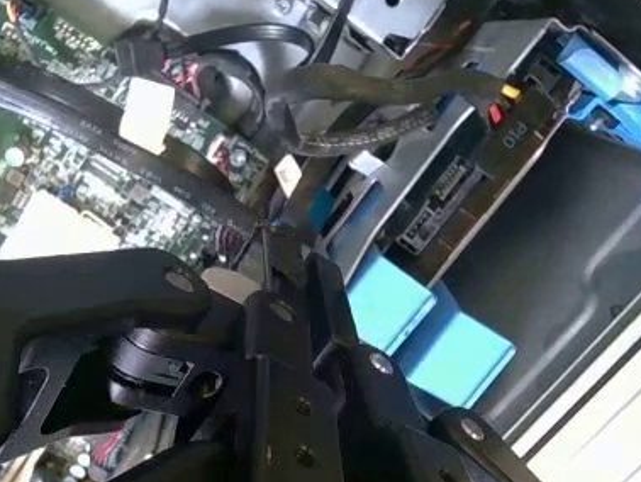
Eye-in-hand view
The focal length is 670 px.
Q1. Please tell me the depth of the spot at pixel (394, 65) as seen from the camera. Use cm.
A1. around 24.0 centimetres

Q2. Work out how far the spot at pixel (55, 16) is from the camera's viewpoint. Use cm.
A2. around 28.8 centimetres

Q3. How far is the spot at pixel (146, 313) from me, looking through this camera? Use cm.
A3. around 9.8 centimetres

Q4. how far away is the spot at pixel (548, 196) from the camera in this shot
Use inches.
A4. around 10.6 inches

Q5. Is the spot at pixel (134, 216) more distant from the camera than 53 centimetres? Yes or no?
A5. no

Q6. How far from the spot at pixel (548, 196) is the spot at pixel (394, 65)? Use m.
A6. around 0.081 metres

